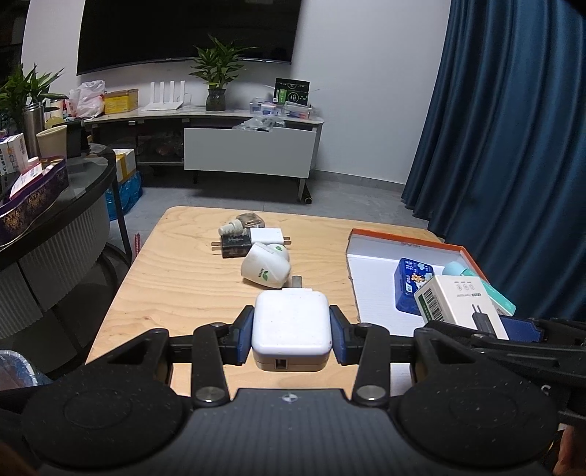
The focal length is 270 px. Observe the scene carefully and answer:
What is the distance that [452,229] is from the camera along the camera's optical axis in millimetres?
1206

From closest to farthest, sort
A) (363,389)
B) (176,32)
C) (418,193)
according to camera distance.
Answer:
(363,389)
(176,32)
(418,193)

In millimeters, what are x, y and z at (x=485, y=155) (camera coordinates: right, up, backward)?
(884, 429, -949)

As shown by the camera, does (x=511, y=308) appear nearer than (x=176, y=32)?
Yes

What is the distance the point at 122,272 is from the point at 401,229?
2.803 ft

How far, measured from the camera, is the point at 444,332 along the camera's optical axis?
0.13 meters

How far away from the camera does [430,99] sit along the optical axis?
135.7 centimetres

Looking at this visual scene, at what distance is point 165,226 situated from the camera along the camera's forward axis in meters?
0.44

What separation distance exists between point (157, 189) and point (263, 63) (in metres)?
0.91

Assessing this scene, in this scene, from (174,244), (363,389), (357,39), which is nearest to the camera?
(363,389)

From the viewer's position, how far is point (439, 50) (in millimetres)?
1145

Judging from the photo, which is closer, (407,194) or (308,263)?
(308,263)

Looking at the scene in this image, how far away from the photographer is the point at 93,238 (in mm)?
514

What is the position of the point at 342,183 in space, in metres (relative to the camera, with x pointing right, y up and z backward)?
(0.347, 0.439, -1.734)

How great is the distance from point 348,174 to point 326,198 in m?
0.33

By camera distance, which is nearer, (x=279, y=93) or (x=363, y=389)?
(x=363, y=389)

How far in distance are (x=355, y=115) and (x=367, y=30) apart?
55.9cm

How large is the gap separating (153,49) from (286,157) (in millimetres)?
1027

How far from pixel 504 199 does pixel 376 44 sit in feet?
3.59

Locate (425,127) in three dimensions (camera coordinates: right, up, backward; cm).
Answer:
(80.3, 72.3, -135.5)

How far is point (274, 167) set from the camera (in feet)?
3.92

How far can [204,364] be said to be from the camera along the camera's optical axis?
2.89 inches

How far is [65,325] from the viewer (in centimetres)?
45.2
